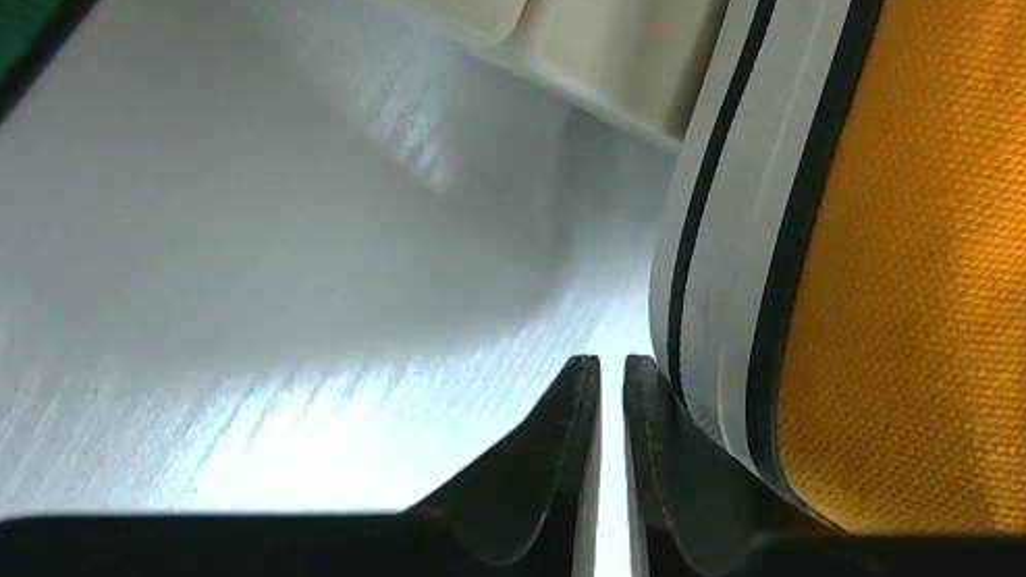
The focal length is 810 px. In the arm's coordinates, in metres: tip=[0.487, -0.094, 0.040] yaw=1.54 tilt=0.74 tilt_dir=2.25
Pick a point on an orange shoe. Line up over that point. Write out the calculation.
Orange shoe: pixel (970, 173)
Going straight down, the gripper lands at: (567, 327)
Error right in the picture: about 0.009 m
Error up in the picture: about 0.049 m
Picture right, in the arm's axes = (cos(yaw), sin(yaw)) = (cos(1.54), sin(1.54)) = (0.031, 1.000)
Picture up, in the arm's axes = (-sin(yaw), cos(yaw)) = (-1.000, 0.031)
Move = error right * picture right + error up * picture up = 0.009 * (0.031, 1.000) + 0.049 * (-1.000, 0.031) = (-0.049, 0.011) m
New position = tip + move = (0.487, -0.094) + (-0.049, 0.011) = (0.438, -0.083) m
Length of the move = sqrt((-0.049)^2 + 0.011^2) = 0.050 m
Lined up before moving (within 0.02 m)? 0.050 >= 0.02, so no
